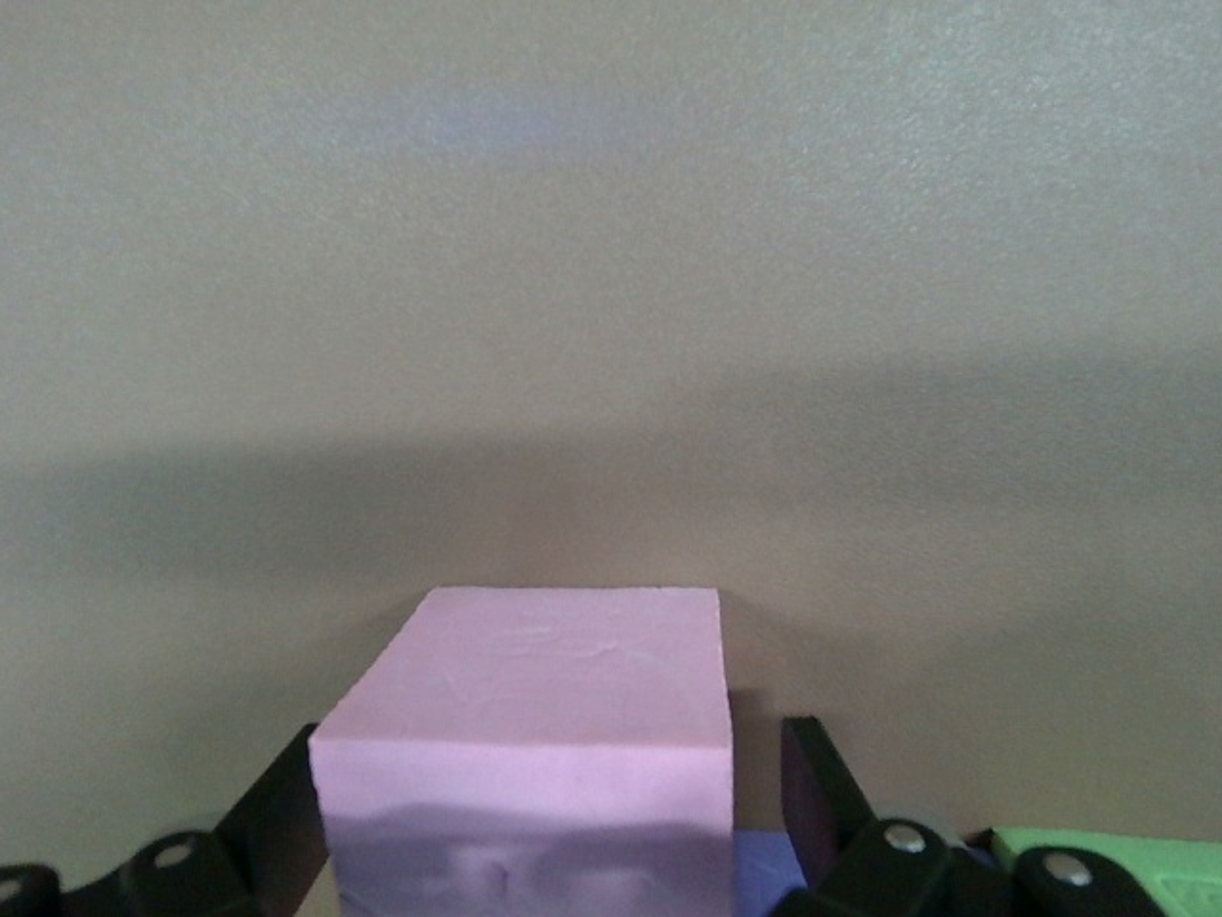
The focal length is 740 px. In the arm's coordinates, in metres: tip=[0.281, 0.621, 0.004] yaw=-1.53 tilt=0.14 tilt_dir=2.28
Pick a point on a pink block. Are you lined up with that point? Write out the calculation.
Pink block: pixel (524, 763)
Spot straight below the gripper: (567, 730)
Offset right in the image ≈ 0.002 m
Offset up in the image ≈ 0.026 m (measured parallel to the ground, though from here the point appears below the landing spot)
Image right, in the arm's axes = (cos(yaw), sin(yaw)) = (cos(-1.53), sin(-1.53)) = (0.041, -0.999)
Image up, in the arm's axes = (-sin(yaw), cos(yaw)) = (0.999, 0.041)
Move = offset right · image right + offset up · image up = 0.002 · (0.041, -0.999) + 0.026 · (0.999, 0.041) = (0.026, -0.001) m
Goal = tip + move = (0.281, 0.621) + (0.026, -0.001) = (0.307, 0.620) m
Distance to move = √(0.026² + (-0.001)²) = 0.026 m
Lined up (within 0.02 m)? 0.026 ≥ 0.02, so no
